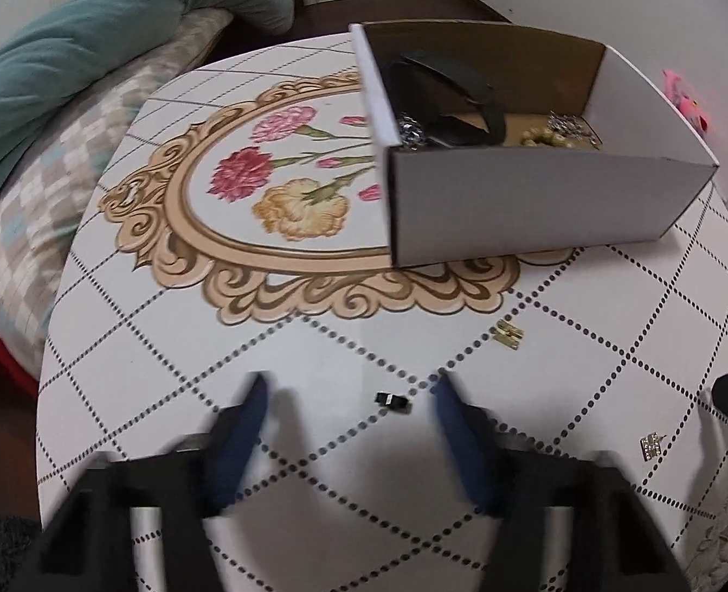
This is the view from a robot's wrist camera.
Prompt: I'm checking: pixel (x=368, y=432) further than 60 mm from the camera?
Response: Yep

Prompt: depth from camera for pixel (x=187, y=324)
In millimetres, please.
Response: 153 mm

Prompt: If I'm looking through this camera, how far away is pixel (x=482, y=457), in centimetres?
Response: 7.8 cm

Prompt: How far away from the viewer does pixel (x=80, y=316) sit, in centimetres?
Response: 16.1 cm

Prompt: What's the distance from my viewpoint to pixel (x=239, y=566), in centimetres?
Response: 10.3 cm

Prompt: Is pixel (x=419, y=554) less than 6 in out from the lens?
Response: Yep

